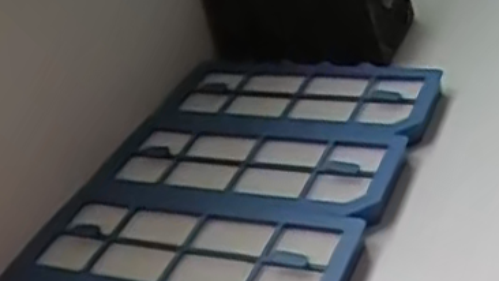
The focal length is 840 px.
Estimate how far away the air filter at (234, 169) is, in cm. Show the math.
Edge pixels: (121, 147), (396, 181)
Real size: about 19.1 cm
Size in pixels = sqrt((396 - 121)^2 + (181 - 147)^2) = 277 px
Distance = focal length * real size / size in pixels = 840 * 19.1 / 277 = 57.9 cm
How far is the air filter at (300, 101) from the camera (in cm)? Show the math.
Edge pixels: (179, 84), (435, 108)
Real size: about 19.8 cm
Size in pixels = sqrt((435 - 179)^2 + (108 - 84)^2) = 257 px
Distance = focal length * real size / size in pixels = 840 * 19.8 / 257 = 64.7 cm
